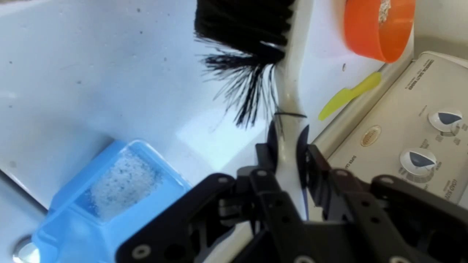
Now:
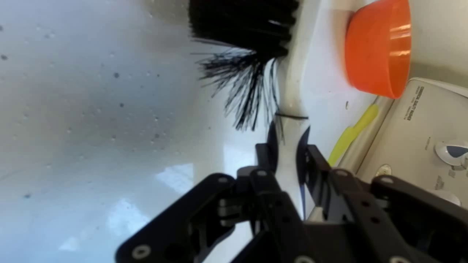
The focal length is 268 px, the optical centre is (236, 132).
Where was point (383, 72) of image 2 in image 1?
[374, 34]
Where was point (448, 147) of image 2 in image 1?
[440, 113]
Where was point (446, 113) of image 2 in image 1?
[448, 85]
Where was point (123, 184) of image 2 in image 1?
[143, 90]
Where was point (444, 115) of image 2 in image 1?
[446, 87]
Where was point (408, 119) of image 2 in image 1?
[409, 88]
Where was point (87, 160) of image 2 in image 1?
[120, 67]
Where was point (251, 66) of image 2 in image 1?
moved
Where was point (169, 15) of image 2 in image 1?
out of view
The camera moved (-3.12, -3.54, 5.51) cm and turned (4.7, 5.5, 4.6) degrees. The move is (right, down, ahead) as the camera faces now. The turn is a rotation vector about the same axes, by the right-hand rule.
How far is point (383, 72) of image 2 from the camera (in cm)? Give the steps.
In image 1: (374, 34)
Lens distortion: small
Without the rotation = (374, 34) rotated by (-4.7, -5.5, -4.6) degrees = (333, 53)
Parallax in x = 333 - 383 = -50 px
Pixels from centre = 333 - 236 = 97 px
Depth = (focal length * move right - pixels from centre * move ahead) / parallax = (268 * (-3.12) - 97 * 5.51) / (-50) = (-836.16 - 534.47) / (-50) = -1370.63 / (-50) = 27.4 cm
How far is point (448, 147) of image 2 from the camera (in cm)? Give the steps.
In image 1: (440, 113)
Lens distortion: small
Without the rotation = (440, 113) rotated by (-4.7, -5.5, -4.6) degrees = (400, 121)
Parallax in x = 400 - 448 = -48 px
Pixels from centre = 400 - 236 = 164 px
Depth = (focal length * move right - pixels from centre * move ahead) / parallax = (268 * (-3.12) - 164 * 5.51) / (-48) = (-836.16 - 903.64) / (-48) = -1739.8 / (-48) = 36.2 cm
